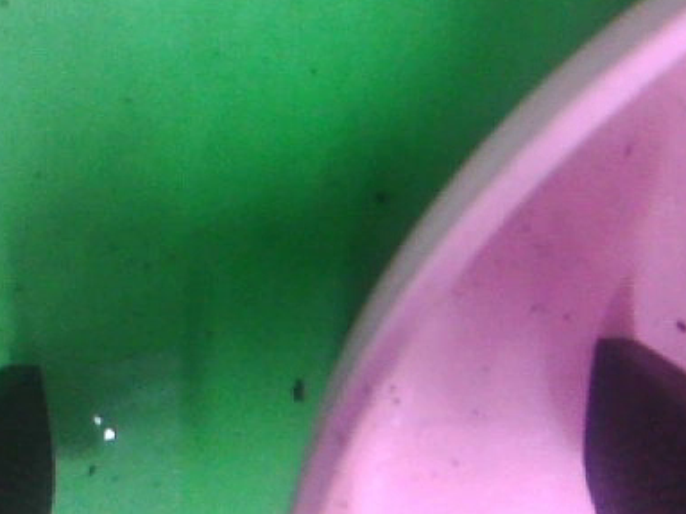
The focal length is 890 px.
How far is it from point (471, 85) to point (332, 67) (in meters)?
0.018

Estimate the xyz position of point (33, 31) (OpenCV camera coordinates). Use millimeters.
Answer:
(-35, -26, 99)

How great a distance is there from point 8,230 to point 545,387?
0.074 m

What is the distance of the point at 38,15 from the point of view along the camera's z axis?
3.86 inches

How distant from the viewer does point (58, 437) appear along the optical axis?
0.417 feet

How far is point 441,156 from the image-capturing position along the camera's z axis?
0.113 m

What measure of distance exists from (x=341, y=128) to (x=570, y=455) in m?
0.059

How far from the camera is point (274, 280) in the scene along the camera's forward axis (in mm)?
119

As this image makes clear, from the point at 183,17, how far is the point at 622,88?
5.1cm

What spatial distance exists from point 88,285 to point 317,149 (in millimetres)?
35

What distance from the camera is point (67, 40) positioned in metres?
0.100

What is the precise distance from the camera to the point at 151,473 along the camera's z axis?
13.1cm

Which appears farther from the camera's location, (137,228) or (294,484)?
(294,484)

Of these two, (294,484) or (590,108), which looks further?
(294,484)

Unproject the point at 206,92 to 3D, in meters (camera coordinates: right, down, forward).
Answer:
(-0.016, -0.020, 0.105)

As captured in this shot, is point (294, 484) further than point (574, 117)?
Yes

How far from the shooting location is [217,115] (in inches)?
4.21

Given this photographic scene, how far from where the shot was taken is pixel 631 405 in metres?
0.111

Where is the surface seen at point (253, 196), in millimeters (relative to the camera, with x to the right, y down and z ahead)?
(-11, -8, 113)

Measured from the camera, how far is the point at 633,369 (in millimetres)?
110
